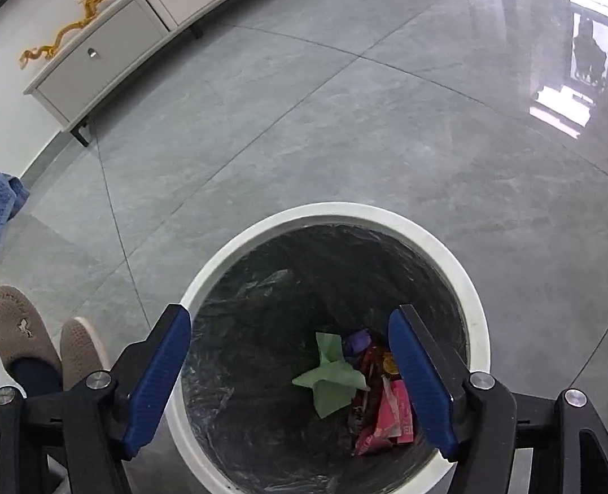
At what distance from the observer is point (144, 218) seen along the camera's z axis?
33.04 inches

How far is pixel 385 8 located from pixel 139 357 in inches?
47.30

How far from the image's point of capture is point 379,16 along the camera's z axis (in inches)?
35.64

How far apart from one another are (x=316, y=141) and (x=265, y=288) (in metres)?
0.472

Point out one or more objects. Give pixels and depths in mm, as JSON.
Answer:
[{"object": "pink wrapper", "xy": [389, 418], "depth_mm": 326}, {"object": "green paper", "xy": [330, 378], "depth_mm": 372}, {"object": "white-rimmed bin", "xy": [339, 213], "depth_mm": 281}]

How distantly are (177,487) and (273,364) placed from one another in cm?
35.5

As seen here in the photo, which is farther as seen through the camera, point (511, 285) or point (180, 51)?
point (180, 51)

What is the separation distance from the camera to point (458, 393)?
0.073 metres

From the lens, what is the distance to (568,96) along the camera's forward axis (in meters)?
0.521

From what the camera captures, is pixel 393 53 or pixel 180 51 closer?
pixel 393 53

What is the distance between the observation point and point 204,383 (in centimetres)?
28.2

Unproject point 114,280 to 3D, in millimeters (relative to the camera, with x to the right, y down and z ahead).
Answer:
(-469, 91, 774)

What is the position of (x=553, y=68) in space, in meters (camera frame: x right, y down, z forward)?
(0.581, -0.392, 0.566)

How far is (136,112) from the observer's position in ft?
4.037

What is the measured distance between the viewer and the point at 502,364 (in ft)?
1.283

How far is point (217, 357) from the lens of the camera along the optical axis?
0.306 metres

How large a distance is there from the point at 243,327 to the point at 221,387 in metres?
0.065

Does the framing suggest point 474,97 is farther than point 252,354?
Yes
